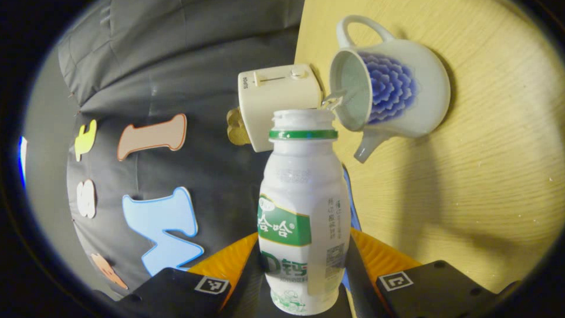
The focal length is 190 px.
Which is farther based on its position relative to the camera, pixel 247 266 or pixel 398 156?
pixel 398 156

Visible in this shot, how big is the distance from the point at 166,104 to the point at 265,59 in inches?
17.10

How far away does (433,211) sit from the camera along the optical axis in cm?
12.6

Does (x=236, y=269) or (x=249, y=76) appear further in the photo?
(x=249, y=76)

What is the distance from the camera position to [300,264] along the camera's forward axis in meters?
0.093

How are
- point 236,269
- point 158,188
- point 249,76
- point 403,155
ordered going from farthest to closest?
1. point 158,188
2. point 249,76
3. point 403,155
4. point 236,269

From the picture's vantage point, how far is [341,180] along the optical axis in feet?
0.323

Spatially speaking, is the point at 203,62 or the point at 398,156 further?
the point at 203,62

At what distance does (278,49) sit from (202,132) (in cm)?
44.7

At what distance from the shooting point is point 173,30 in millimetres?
444

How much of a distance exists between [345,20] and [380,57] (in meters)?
0.056

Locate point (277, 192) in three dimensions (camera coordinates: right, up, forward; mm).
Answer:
(-3, -19, 94)

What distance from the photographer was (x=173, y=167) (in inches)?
20.66

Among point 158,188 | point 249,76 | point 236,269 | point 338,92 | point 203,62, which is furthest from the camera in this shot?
point 203,62

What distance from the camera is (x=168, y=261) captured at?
0.422 meters

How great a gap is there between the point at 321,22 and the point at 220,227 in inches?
23.82

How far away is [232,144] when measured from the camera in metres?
0.564

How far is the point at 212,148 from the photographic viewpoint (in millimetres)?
556

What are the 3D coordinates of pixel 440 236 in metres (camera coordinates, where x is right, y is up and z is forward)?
(0.141, -0.085, 0.112)

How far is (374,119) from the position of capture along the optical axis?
99 mm

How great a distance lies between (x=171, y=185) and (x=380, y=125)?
577 millimetres

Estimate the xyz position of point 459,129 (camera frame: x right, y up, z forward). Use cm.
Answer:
(12.7, 2.2, 9.0)

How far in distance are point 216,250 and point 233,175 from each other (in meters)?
0.257
